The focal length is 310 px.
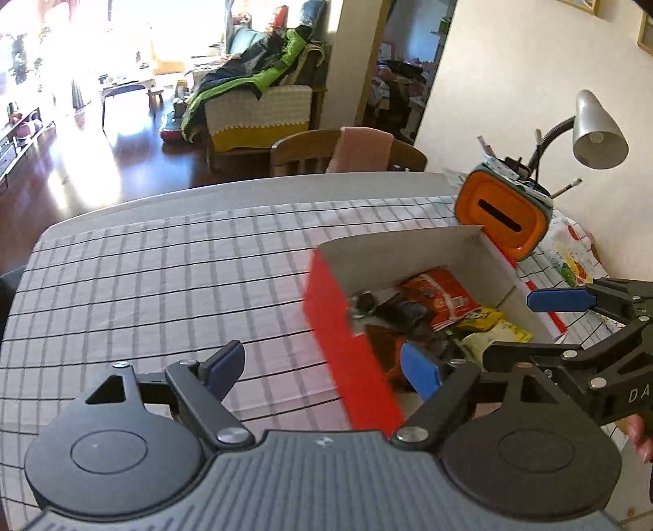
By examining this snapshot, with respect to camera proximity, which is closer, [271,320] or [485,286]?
[271,320]

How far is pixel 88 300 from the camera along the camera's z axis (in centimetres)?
34.0

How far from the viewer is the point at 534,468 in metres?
0.040

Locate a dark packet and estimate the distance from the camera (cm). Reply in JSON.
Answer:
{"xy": [392, 313], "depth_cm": 38.4}

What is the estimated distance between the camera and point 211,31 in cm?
312.3

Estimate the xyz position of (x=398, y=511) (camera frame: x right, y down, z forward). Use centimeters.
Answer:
(1.3, 4.0, 3.8)

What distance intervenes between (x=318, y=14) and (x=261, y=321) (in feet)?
7.297

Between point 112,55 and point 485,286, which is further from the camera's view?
point 112,55

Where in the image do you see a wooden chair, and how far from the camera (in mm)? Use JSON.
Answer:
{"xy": [321, 147], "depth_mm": 775}

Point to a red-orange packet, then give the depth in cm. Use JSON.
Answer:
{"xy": [445, 294], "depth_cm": 39.2}

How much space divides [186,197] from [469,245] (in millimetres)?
505

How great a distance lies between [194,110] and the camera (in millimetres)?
1537

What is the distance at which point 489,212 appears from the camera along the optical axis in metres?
0.515

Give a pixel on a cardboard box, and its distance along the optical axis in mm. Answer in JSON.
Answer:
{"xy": [347, 347], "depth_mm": 281}

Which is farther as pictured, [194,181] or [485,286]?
[194,181]

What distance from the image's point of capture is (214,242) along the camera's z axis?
0.454 metres

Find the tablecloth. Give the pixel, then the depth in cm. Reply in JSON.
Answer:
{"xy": [163, 286], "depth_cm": 38.3}

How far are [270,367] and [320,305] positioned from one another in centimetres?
9.3

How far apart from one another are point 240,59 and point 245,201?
1.869 metres

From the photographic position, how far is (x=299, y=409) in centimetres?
30.6

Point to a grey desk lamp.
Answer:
[596, 135]

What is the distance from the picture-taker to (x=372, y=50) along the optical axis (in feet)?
5.693

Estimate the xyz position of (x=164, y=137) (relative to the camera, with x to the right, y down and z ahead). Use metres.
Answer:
(-1.347, -1.138, 2.163)
